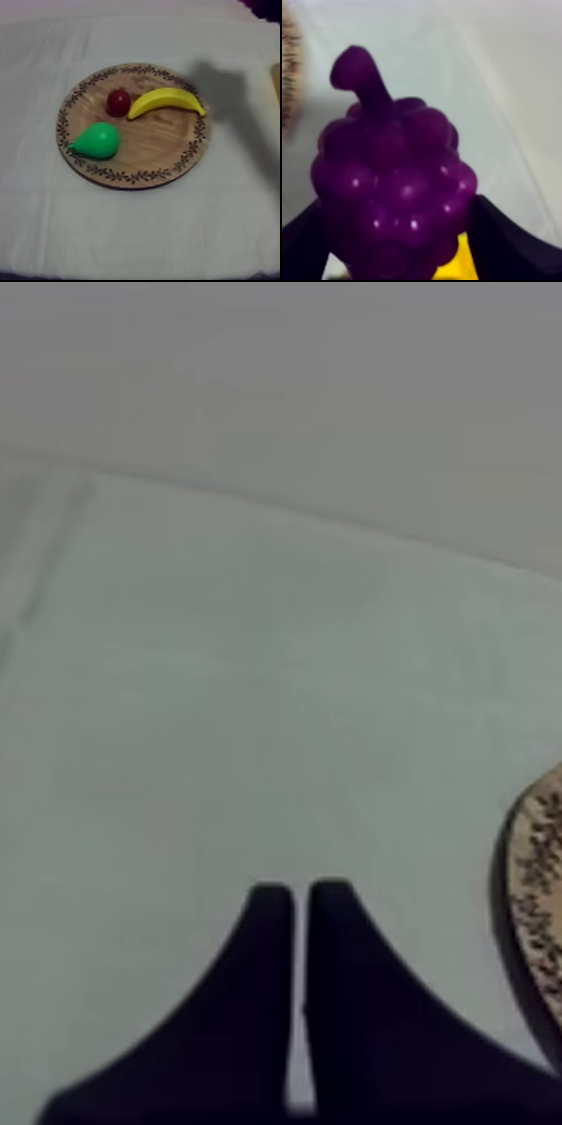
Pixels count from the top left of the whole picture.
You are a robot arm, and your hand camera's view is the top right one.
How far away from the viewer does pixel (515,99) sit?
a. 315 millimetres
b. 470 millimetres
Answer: b
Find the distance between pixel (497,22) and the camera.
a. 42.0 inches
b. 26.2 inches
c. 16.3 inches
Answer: c
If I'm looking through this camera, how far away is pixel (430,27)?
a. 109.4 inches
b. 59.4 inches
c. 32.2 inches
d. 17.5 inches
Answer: d
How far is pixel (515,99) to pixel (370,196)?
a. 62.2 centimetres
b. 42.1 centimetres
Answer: b
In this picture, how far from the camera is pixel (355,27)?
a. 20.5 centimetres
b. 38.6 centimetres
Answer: b
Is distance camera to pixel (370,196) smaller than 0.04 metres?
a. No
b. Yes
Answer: a
